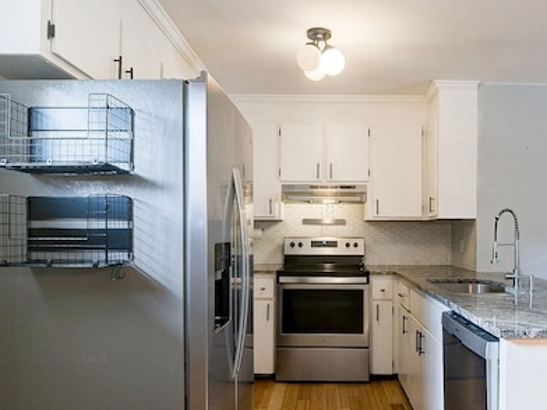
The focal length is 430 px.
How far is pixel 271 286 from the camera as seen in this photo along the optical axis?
351cm

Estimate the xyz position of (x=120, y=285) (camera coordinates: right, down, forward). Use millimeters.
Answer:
(-508, 276, 1528)

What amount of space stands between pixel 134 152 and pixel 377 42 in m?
1.74

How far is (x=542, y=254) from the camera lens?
10.2 feet

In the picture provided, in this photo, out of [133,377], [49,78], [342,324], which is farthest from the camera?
[342,324]

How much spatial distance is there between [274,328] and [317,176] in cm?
132

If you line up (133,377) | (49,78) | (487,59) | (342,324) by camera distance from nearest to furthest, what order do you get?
(133,377)
(49,78)
(487,59)
(342,324)

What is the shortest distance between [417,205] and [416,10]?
69.7 inches

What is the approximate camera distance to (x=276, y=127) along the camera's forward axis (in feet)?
12.3

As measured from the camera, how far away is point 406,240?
12.8ft

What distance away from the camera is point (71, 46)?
1.67 meters

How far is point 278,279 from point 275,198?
0.70 metres

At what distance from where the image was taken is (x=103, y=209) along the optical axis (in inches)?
60.7

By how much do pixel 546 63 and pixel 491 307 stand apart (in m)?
2.03

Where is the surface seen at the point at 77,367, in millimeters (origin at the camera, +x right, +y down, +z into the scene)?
(-651, 553, 1525)

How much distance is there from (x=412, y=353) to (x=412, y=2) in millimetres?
2120

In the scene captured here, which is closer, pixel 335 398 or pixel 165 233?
pixel 165 233

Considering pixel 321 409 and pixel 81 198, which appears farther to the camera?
pixel 321 409

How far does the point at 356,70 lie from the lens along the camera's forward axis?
3081mm

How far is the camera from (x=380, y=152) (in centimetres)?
363

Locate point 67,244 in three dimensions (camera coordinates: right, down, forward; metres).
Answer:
(-0.68, 0.14, 1.54)

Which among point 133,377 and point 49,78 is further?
point 49,78

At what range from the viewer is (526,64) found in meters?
2.82
